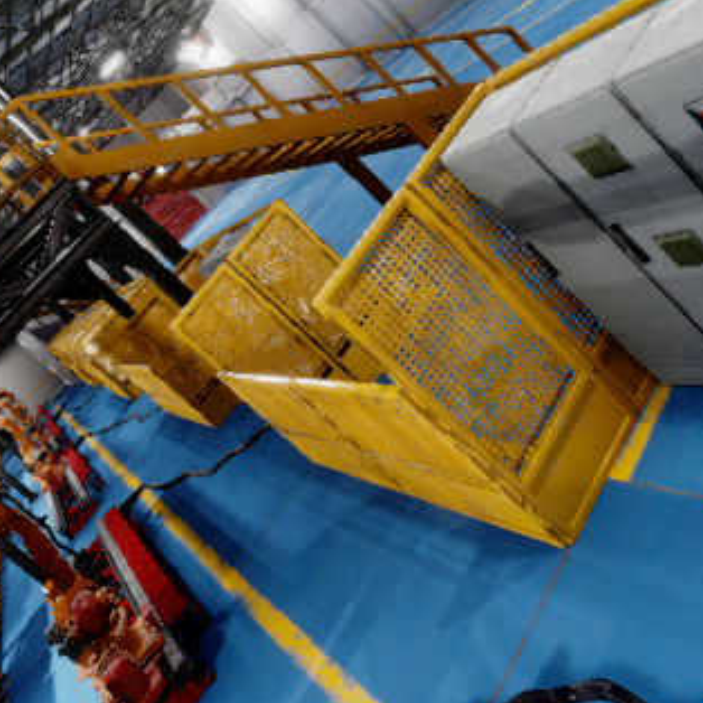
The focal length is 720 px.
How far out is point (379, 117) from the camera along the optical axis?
938 centimetres

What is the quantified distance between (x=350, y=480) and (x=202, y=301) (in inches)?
96.3

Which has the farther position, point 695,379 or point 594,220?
point 695,379

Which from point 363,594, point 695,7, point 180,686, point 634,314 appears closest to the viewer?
point 695,7

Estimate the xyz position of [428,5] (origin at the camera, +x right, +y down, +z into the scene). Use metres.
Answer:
(3.02, -13.45, 26.09)

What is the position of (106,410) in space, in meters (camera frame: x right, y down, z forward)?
(-7.39, 1.62, 21.62)

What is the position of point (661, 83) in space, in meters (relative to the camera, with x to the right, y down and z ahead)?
(1.31, -1.15, 3.00)

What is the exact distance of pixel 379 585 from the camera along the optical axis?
20.0ft

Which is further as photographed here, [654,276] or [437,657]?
[437,657]

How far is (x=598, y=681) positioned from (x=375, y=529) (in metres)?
2.75

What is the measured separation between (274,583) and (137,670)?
4.57 ft

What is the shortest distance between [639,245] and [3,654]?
1242 cm

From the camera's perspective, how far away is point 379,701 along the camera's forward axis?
5302 mm

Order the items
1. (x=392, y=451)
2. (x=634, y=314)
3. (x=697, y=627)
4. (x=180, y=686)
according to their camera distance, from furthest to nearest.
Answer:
(x=180, y=686), (x=392, y=451), (x=634, y=314), (x=697, y=627)

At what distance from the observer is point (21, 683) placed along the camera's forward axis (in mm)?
10853

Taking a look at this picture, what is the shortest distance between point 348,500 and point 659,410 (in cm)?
323

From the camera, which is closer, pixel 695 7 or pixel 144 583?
pixel 695 7

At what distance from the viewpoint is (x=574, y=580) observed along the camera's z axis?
4718 millimetres

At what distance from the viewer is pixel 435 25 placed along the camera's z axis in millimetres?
26331

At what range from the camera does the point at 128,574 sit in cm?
933

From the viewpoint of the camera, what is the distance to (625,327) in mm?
4791

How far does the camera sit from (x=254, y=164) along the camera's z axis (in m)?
10.2

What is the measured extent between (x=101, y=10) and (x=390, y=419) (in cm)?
2346
